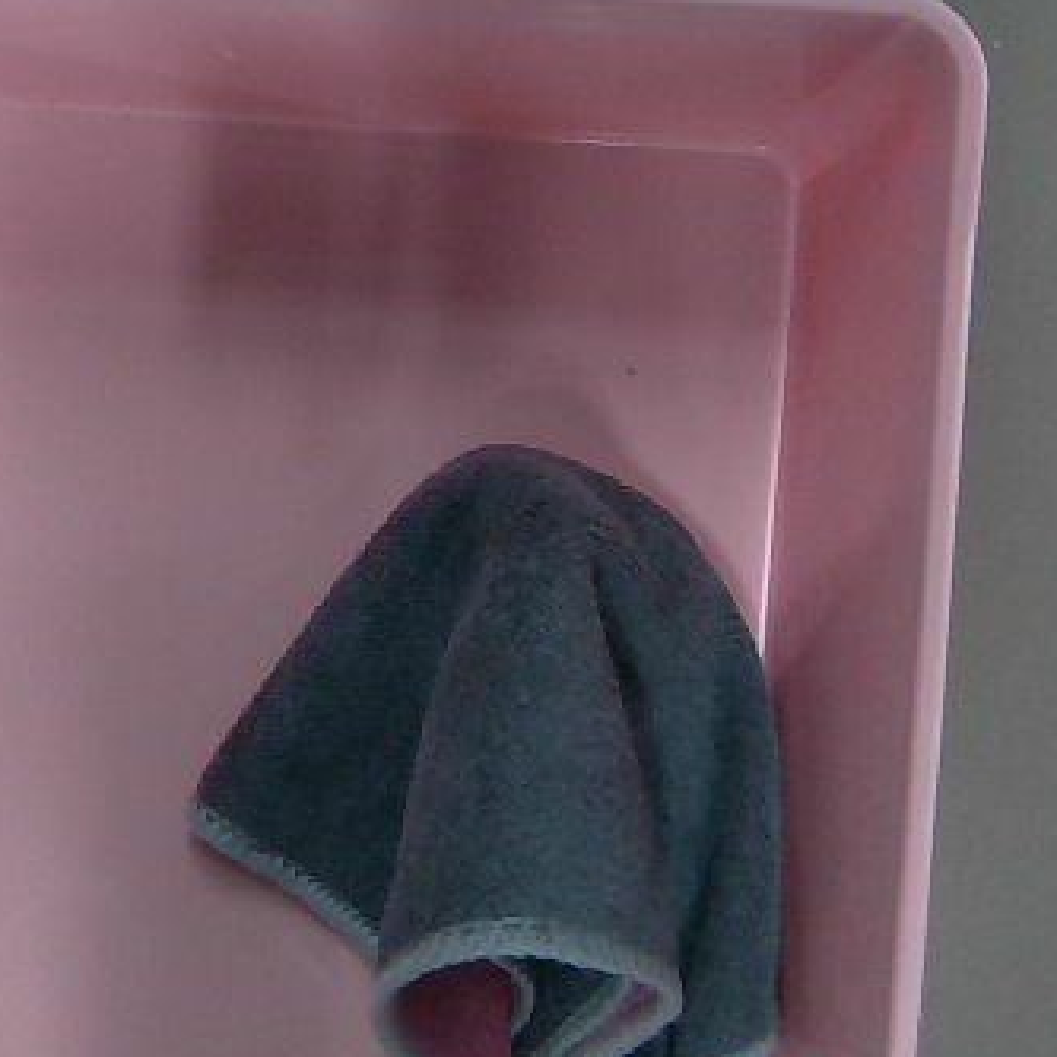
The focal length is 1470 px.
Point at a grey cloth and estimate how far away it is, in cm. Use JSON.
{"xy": [544, 804], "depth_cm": 26.0}
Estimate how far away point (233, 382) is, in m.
0.34
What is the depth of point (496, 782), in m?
0.26
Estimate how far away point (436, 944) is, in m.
0.25
